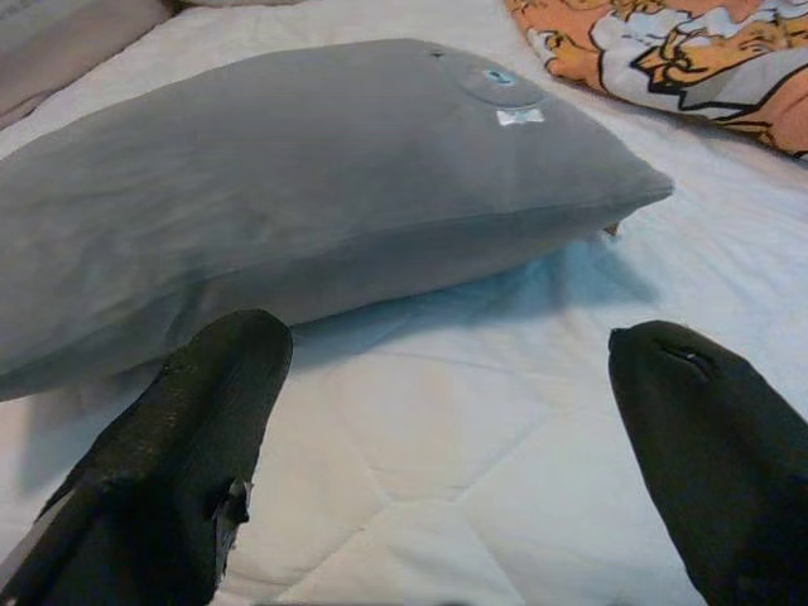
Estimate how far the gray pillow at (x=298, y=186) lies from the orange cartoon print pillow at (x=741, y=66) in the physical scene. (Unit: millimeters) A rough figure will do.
452 millimeters.
